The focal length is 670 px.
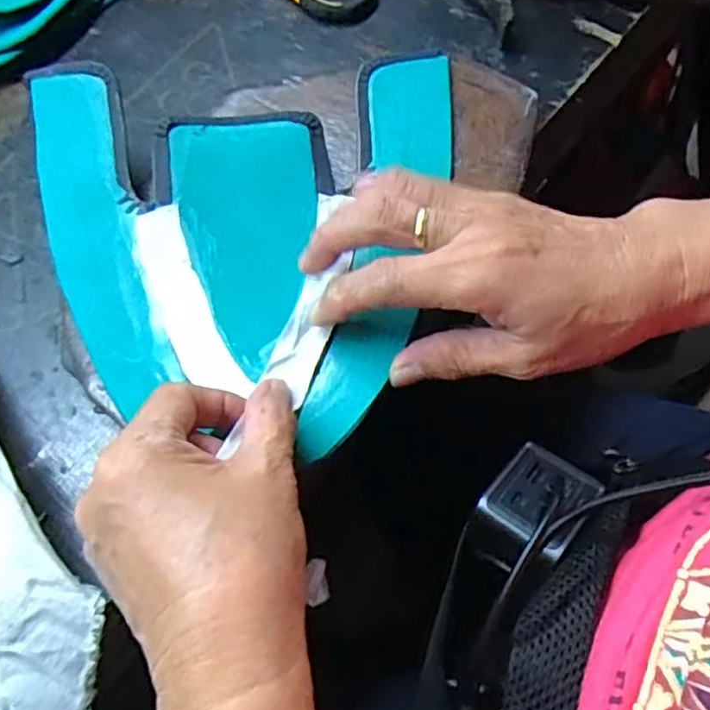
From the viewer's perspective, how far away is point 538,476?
1.082ft

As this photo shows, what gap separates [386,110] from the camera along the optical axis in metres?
0.358

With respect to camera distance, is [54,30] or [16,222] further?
[54,30]

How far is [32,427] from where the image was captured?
12.89 inches

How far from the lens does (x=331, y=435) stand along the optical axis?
28.7 centimetres

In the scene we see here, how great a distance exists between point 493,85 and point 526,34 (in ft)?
0.219

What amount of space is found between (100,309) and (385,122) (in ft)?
0.569

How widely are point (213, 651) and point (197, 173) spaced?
22.6cm

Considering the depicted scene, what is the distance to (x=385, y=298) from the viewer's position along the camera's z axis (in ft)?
0.896

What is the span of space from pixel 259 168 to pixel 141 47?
159 mm

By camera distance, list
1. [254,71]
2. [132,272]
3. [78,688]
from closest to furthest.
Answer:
[78,688]
[132,272]
[254,71]

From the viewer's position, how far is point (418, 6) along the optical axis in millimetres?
434

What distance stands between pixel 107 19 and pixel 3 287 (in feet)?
0.654

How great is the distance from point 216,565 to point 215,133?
0.223 meters

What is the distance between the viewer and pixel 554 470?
33.4 centimetres

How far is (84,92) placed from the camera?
34.9 centimetres

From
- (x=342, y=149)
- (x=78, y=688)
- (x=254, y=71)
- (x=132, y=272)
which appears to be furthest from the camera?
(x=254, y=71)

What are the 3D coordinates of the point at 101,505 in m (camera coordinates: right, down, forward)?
(-0.084, 0.050, 0.225)

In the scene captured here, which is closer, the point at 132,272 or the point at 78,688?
the point at 78,688

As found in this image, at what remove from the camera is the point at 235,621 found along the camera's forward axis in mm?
204

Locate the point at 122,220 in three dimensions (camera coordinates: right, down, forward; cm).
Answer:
(-11.5, -6.7, 33.6)

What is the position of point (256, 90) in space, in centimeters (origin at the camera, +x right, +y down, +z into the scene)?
(-5.6, -15.1, 38.5)

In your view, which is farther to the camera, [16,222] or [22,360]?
[16,222]
